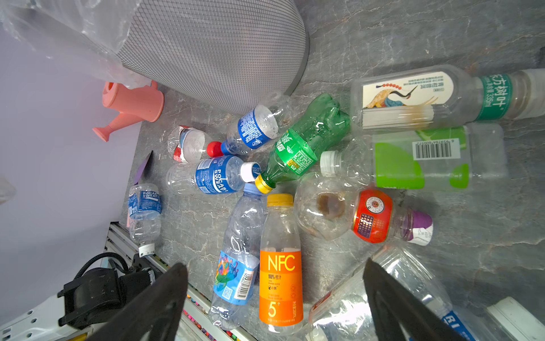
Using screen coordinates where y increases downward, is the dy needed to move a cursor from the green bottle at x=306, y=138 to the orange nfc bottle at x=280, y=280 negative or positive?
positive
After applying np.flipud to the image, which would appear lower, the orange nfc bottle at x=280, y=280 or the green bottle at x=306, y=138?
the green bottle
